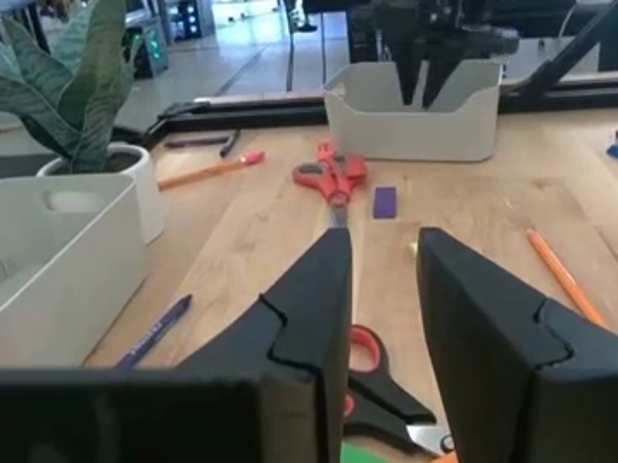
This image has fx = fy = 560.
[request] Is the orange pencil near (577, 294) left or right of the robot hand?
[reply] Right
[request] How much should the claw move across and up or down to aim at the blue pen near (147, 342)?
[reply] Left 13 centimeters, down 18 centimeters
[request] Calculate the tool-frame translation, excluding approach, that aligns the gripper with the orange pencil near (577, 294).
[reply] Right 15 centimeters, down 15 centimeters
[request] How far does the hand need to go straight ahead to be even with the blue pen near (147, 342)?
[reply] 21 centimeters
